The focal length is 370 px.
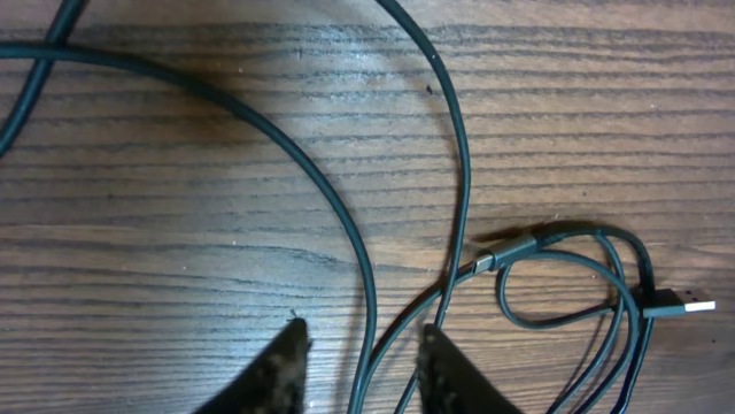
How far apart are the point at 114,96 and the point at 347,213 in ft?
0.26

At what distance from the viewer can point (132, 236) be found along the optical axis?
0.12 meters

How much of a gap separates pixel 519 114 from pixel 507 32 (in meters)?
0.03

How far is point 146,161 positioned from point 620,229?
0.20m

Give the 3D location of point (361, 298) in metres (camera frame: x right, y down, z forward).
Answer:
(-0.003, 0.037, 0.154)

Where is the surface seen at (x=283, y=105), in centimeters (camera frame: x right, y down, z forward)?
(-2.7, -3.3, 12.0)

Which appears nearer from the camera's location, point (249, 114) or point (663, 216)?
point (249, 114)

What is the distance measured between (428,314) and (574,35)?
125mm

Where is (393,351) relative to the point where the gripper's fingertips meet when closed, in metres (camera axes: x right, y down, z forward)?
(0.012, 0.031, 0.073)

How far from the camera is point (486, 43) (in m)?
0.13

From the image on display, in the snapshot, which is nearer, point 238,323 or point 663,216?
point 238,323

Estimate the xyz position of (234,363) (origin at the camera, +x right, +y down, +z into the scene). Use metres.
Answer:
(-0.054, 0.063, 0.150)

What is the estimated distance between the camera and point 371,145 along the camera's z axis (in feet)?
0.43

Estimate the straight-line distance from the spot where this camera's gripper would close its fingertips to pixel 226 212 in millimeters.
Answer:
66

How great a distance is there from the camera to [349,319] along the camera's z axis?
0.512 feet

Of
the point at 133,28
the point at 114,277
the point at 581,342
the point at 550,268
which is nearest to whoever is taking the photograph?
the point at 133,28

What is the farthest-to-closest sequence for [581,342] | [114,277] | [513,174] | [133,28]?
1. [581,342]
2. [513,174]
3. [114,277]
4. [133,28]

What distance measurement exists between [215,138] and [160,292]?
60 millimetres

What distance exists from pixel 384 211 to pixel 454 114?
0.04m

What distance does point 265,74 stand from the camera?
0.379ft

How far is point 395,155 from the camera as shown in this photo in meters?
0.14

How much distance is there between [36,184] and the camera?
11.1 centimetres

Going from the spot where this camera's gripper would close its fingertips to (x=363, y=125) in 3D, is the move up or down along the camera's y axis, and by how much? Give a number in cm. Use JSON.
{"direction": "up", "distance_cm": 6.2}

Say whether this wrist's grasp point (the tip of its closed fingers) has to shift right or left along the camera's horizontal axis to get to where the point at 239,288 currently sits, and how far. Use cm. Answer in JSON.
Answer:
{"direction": "left", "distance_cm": 4.7}

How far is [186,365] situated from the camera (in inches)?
5.70

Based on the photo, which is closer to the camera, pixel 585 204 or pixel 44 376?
pixel 44 376

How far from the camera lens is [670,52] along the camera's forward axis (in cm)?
14.8
